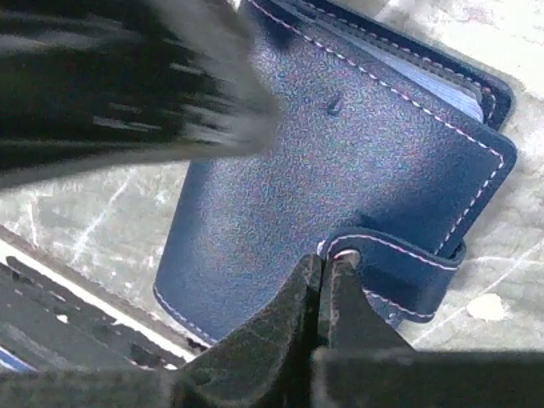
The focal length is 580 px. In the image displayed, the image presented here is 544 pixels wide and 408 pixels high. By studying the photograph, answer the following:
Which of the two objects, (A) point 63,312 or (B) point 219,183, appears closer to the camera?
(B) point 219,183

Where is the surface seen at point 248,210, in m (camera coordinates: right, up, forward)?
(-0.006, -0.002, 0.167)

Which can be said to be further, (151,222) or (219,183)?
(151,222)

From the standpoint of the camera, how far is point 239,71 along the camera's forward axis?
0.098 m

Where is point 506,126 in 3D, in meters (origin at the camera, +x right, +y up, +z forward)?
(0.059, 0.020, 0.139)

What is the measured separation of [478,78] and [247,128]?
64 millimetres

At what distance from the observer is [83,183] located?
0.219 m

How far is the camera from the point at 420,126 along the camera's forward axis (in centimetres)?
13.4

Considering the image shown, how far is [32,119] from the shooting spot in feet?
0.303

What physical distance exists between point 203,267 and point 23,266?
0.108 meters

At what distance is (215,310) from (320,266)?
5.9 centimetres

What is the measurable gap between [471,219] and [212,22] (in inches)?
3.18

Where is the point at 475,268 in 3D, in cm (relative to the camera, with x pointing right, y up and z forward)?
(5.7, -1.8, 15.7)

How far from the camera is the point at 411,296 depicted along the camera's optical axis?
15.0cm

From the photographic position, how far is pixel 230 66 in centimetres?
9.6

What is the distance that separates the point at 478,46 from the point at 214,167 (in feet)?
0.263

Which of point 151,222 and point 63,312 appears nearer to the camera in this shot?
point 151,222

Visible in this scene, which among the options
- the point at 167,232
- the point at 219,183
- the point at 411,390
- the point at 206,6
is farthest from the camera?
the point at 167,232

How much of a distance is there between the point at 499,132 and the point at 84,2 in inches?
3.79

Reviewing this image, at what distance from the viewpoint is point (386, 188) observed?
0.144 meters

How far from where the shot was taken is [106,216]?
220 millimetres

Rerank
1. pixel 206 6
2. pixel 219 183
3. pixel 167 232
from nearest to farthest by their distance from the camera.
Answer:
pixel 206 6, pixel 219 183, pixel 167 232

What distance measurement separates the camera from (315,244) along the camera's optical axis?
0.524 ft
